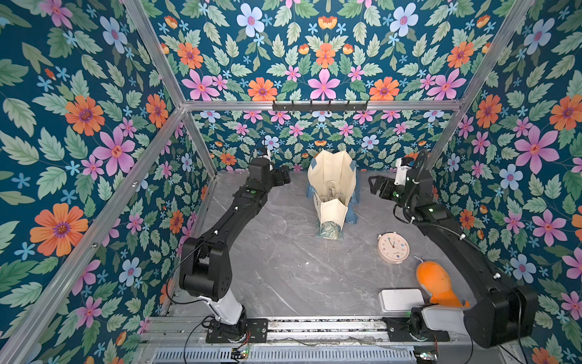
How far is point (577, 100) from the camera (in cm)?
55.8
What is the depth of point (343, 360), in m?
0.708
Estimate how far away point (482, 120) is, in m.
0.867
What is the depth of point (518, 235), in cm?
73.0
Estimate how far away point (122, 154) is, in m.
0.681
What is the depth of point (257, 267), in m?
0.909
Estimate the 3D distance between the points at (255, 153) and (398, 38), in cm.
78.5
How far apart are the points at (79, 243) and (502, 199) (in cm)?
127.6
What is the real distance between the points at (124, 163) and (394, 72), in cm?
99.1
